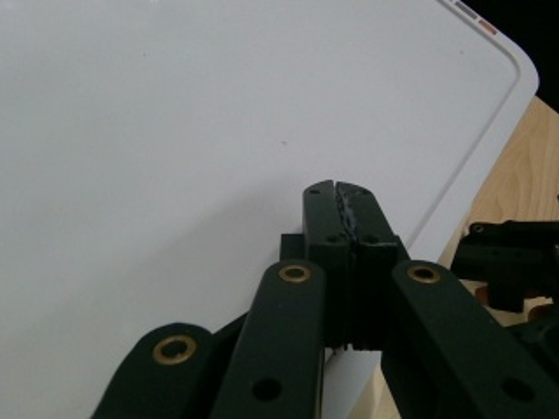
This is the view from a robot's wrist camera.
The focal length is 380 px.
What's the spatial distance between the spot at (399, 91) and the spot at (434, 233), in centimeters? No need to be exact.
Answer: 6 centimeters
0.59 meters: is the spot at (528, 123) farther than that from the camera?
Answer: no
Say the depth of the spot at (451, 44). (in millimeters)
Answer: 165 millimeters
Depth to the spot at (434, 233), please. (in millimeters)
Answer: 120 millimeters
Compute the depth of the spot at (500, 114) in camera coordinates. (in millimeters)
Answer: 151 millimeters
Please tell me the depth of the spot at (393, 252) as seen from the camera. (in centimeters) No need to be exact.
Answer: 8 centimeters
